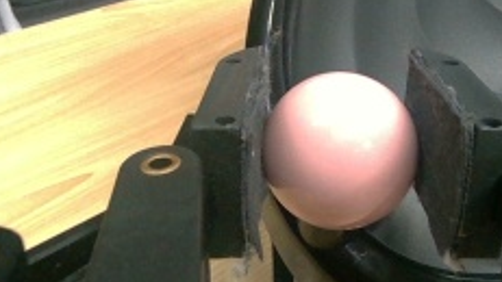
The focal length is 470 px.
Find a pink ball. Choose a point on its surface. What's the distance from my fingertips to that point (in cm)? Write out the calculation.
Where the fingertips would meet: at (333, 105), depth ≈ 11.4 cm
Pink ball: at (337, 148), depth ≈ 8.7 cm
Forward = object depth - fingertip depth = 8.7 - 11.4 = -2.7 cm
Right of the fingertips ≈ -0.1 cm
Down from the fingertips ≈ 0.6 cm
Total distance = √(forward² + right² + down²) = √((-2.7)² + (-0.1)² + 0.6²) = 2.8 cm
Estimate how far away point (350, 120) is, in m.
0.089
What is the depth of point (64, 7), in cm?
171.0
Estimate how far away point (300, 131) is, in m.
0.090
